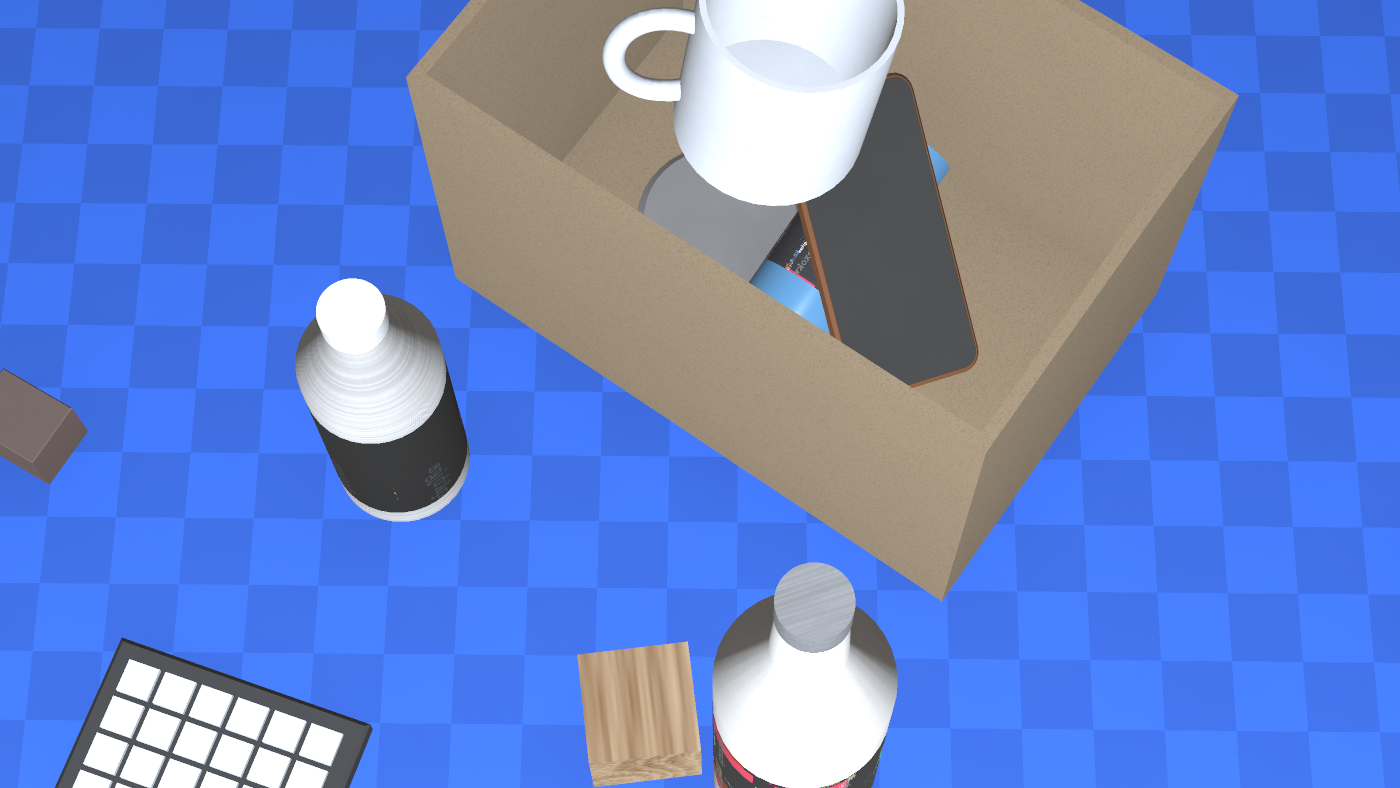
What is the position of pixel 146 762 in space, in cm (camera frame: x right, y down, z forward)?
(-26.2, 17.5, 119.1)

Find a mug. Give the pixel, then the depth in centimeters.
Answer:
(756, 113), 106.7 centimeters

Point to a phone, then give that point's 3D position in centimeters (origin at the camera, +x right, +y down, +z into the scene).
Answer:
(891, 252), at (9.0, -6.6, 117.7)

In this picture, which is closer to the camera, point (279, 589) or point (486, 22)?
point (486, 22)

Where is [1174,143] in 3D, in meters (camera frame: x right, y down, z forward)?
(0.215, -0.114, 1.140)

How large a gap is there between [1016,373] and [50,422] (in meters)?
0.481

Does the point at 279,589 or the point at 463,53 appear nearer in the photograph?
the point at 463,53

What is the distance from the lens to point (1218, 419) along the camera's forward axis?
1.266 m

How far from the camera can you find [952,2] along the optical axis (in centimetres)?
116.0

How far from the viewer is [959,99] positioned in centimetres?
123.5

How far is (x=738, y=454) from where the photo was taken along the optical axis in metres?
1.243

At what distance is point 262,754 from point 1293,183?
0.601 m

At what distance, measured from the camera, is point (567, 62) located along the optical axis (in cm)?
123.8

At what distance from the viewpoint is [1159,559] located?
4.070ft

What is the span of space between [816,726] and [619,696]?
0.189 metres

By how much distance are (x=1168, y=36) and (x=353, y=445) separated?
502 millimetres

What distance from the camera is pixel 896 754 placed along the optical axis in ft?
3.960

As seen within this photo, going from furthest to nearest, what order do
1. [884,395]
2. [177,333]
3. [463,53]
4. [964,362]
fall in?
[177,333], [964,362], [463,53], [884,395]

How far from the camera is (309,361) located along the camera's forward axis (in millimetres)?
1119
